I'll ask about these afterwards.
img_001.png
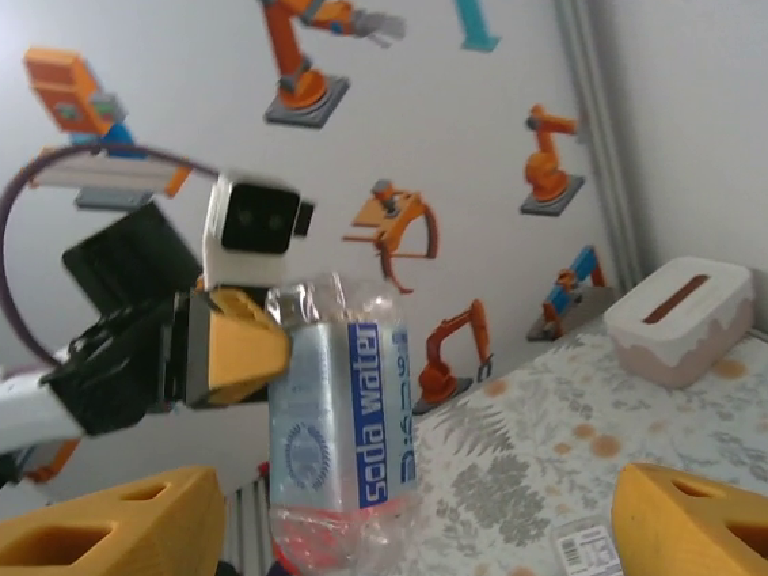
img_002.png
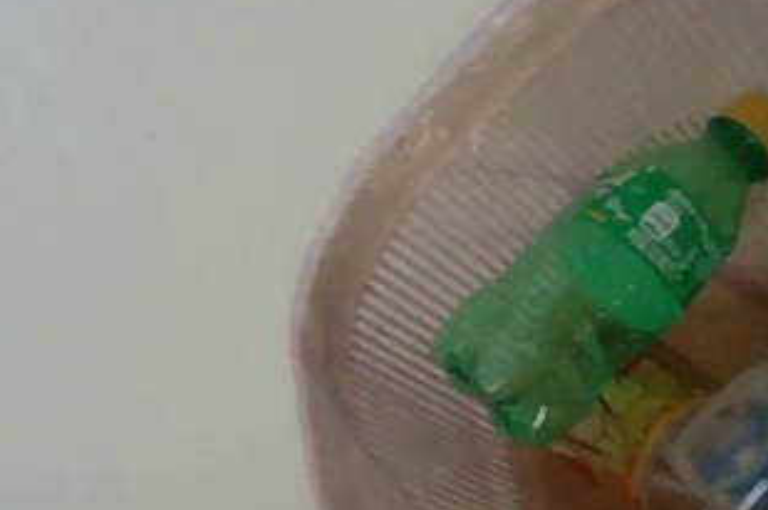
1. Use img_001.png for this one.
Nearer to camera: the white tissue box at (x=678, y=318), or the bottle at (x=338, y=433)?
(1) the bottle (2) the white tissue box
1
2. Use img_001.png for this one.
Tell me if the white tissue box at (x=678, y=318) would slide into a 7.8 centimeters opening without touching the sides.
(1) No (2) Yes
1
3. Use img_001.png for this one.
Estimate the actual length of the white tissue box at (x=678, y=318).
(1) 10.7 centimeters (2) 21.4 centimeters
2
